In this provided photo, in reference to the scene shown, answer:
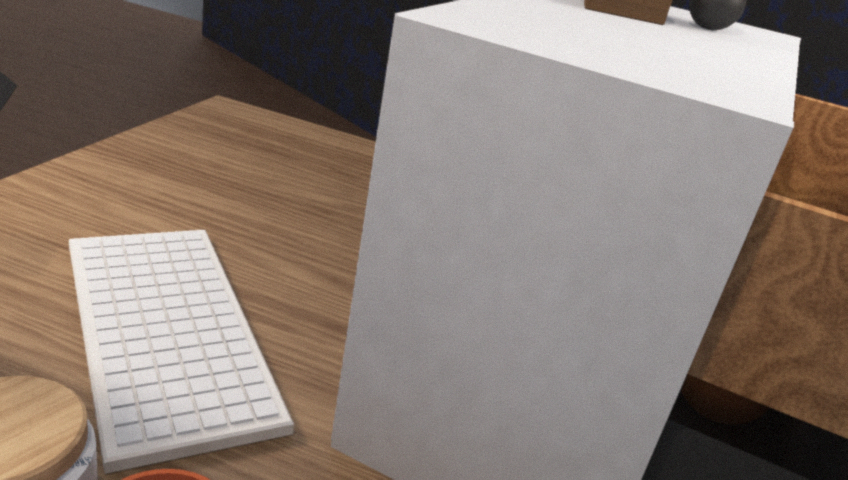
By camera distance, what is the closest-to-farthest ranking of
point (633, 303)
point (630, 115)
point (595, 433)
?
point (630, 115), point (633, 303), point (595, 433)

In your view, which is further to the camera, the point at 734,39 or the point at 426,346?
the point at 734,39

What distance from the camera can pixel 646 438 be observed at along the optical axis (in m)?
0.420

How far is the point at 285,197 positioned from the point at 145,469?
17.71 inches

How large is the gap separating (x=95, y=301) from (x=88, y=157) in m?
0.344

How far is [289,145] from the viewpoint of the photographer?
1.040 meters

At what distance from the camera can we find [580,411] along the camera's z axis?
43.3cm

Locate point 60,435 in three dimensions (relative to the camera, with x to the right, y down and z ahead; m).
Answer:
(-0.189, 0.102, 0.377)

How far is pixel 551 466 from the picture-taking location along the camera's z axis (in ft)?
1.501

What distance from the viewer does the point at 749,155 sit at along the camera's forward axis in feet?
1.119

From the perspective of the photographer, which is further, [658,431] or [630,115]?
[658,431]

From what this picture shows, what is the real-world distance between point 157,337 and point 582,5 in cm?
42.7

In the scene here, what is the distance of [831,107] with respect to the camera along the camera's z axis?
58.0 centimetres

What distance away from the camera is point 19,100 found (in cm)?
337.7

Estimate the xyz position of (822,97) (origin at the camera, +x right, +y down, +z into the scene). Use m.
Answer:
(1.199, -0.429, 2.184)

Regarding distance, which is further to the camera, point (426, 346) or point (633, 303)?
point (426, 346)

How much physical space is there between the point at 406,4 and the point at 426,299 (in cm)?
316.1

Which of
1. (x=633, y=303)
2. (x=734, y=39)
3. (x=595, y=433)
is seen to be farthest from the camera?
(x=734, y=39)

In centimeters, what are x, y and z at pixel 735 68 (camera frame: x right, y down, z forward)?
(18.5, -10.2, 43.2)

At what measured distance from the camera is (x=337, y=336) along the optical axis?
26.11 inches

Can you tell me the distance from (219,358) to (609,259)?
33.7 centimetres

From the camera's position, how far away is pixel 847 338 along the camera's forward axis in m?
0.369

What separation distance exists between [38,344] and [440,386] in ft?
1.115
